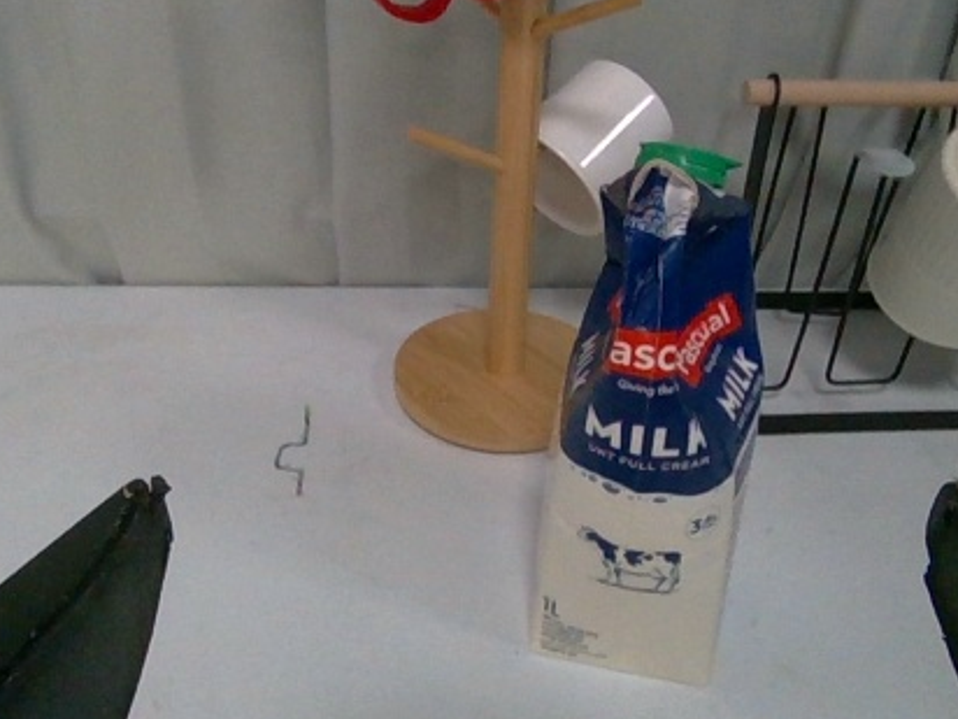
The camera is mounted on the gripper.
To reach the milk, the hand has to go right.
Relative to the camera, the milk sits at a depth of 299mm.
